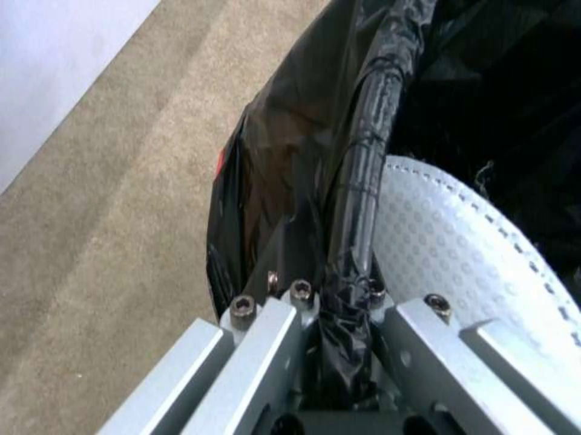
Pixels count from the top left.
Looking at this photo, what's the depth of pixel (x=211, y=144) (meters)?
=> approximately 0.567 meters
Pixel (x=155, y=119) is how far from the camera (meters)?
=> approximately 0.541 meters
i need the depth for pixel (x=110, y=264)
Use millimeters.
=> approximately 421 millimeters
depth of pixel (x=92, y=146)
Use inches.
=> approximately 18.8 inches
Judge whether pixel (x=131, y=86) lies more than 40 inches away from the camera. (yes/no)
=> no
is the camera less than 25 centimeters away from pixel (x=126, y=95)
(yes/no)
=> no
